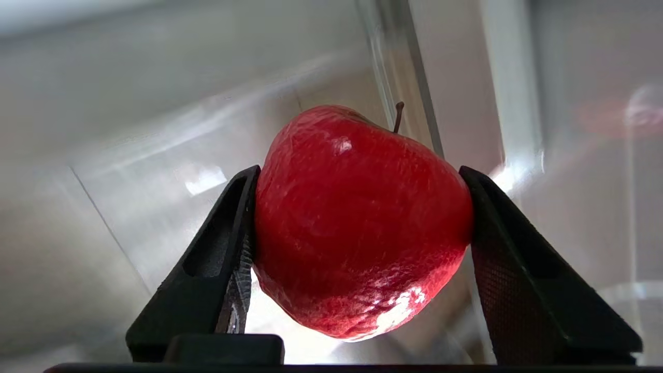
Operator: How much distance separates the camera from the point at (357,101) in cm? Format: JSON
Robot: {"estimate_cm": 110.8}
